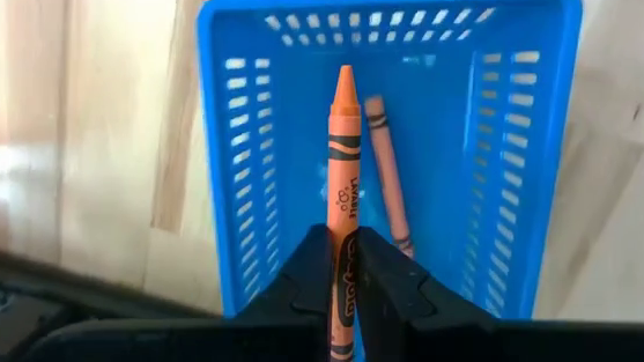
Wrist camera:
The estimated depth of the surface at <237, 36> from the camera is 129 millimetres.
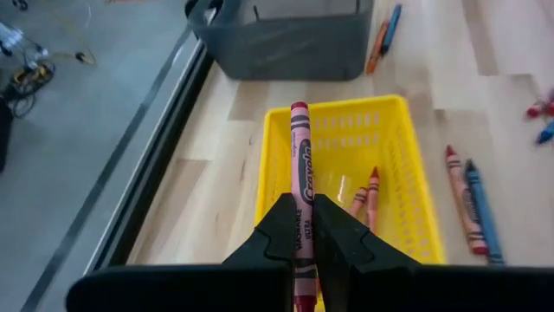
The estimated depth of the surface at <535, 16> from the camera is 304 millimetres.
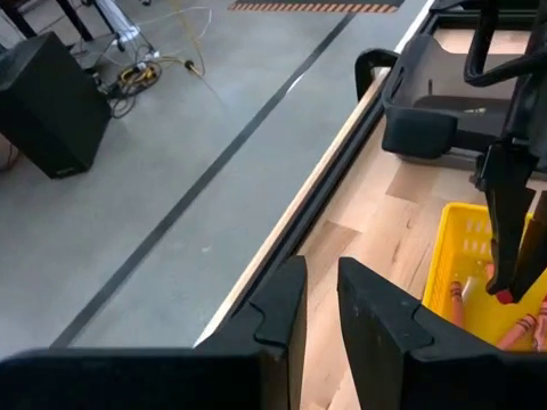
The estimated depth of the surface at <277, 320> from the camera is 67 millimetres.
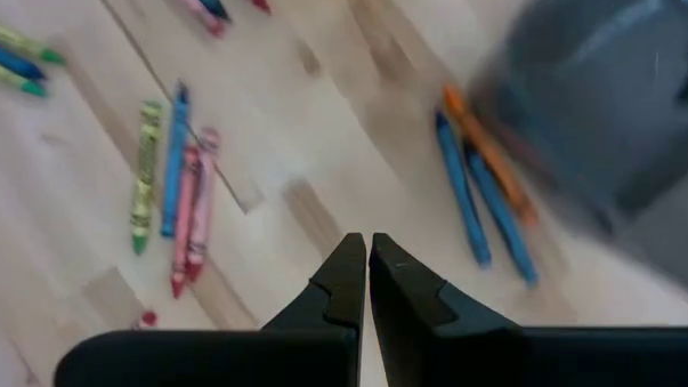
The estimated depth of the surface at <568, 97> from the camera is 210 millimetres.
